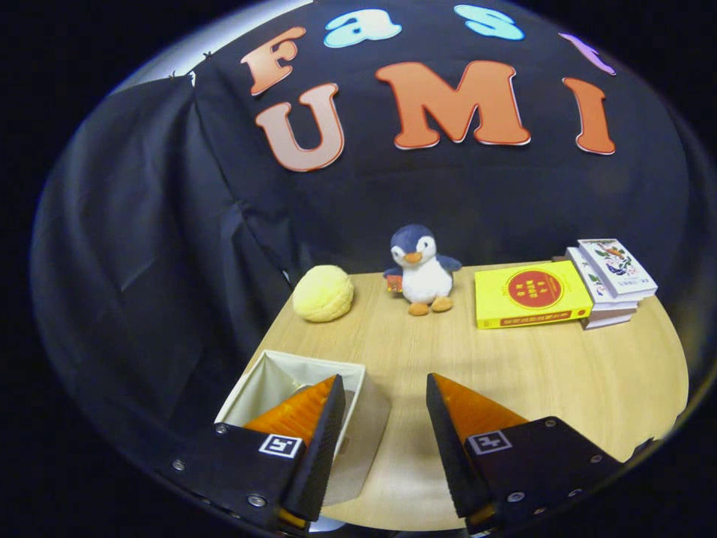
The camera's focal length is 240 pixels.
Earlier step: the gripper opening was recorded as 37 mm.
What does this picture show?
It shows a gripper's view of a wooden table holding a toy penguin, a fluffy ball, a bin and some boxed or book-like items, with big letters on a dark cloth behind.
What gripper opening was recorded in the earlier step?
The recorded gripper opening was 37 mm.
Depth comparison between the surface at (x=501, y=388) and the surface at (x=441, y=106): which is farther?
The surface at (x=441, y=106) is deeper.
Which one is more distant from the lens: the surface at (x=447, y=149) or the table at (x=572, y=374)?
That's the surface at (x=447, y=149).
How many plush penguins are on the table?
There is one plush penguin.
Please tell me the depth of the surface at (x=417, y=133) as seen from the camera.
Around 528 mm.
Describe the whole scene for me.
A light wooden table stands in front of a dark cloth backdrop with large colorful letters on it. On the table are a plush penguin, a fluffy pale yellow ball, a yellow box with a red circle, a few stacked white items with printed covers and an open cream-colored bin. Two gripper fingers with orange parts and black-and-white markers reach in from the bottom.
In terms of depth, which comes first from the camera: the surface at (x=284, y=163) or the surface at (x=388, y=116)?
The closer one is the surface at (x=388, y=116).
